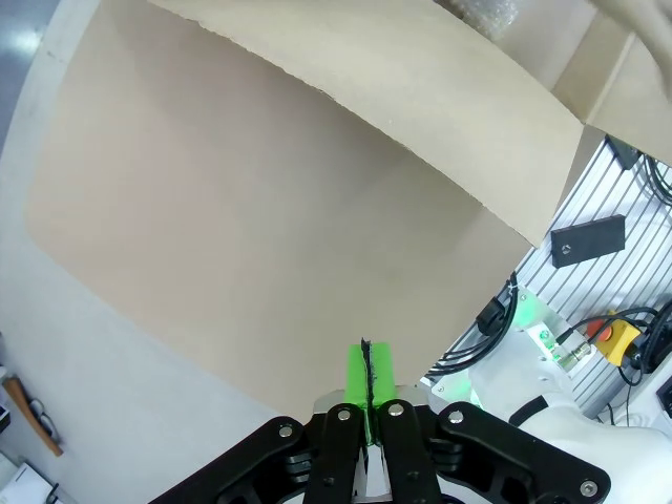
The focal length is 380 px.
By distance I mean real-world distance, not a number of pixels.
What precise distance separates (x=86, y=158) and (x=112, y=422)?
1886 millimetres

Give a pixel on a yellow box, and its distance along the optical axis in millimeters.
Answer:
(624,340), 502 millimeters

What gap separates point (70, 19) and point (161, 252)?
1466 millimetres

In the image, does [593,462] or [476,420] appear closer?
[476,420]

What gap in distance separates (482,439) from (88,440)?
2.541 metres

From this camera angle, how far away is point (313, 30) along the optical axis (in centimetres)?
21.6

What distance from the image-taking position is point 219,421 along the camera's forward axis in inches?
61.79

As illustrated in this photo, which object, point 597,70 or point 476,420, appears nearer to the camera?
point 476,420

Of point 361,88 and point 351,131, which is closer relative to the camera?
point 361,88

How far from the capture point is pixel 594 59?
0.274m

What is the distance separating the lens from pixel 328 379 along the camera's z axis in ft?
1.526

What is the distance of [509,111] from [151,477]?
2.447 metres

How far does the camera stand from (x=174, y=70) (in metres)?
0.357

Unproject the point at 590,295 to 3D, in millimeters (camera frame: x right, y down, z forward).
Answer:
(455, 71, 561)

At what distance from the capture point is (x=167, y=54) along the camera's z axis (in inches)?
13.82

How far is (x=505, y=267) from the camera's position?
0.404 m

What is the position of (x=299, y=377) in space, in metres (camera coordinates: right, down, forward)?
(-0.042, 0.156, 0.467)

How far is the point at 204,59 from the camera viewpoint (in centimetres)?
35.3
